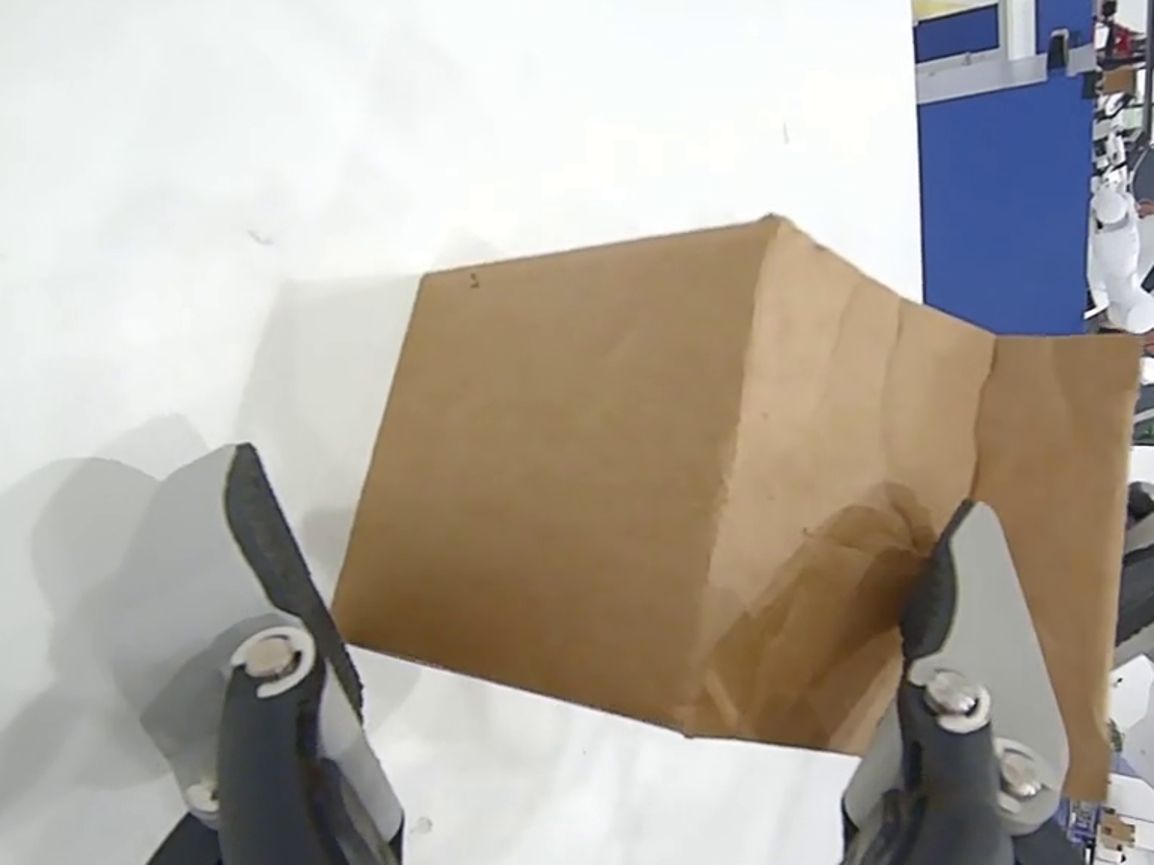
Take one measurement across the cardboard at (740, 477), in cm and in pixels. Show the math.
Physical span ≈ 14.6 cm
Edges: (385, 419), (1121, 540)
Span in pixels = √((1121 - 385)² + (540 - 419)²) = 746 px
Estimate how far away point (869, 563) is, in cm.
12.4
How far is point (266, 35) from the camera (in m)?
0.122
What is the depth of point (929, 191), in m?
1.014
